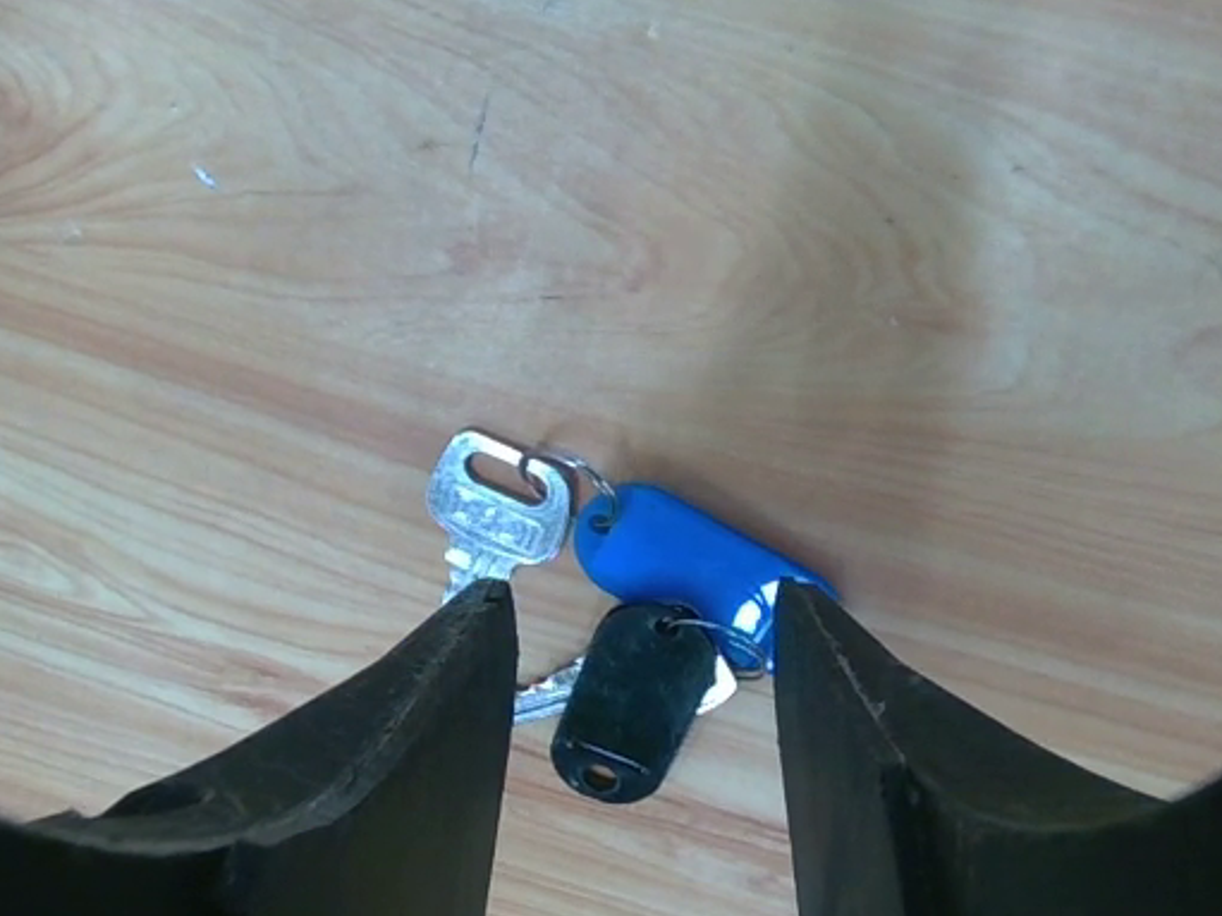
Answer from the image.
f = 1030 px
Q1. Does the black-headed key at (651, 658) surpass 5 cm in width?
A1. no

Q2. Hey, how wide's the small silver key at (503, 532)?
A2. ~2.5 cm

Q3. Now find how far the black-headed key at (651, 658) is from the small silver key at (503, 532).
A3. ~3.3 cm

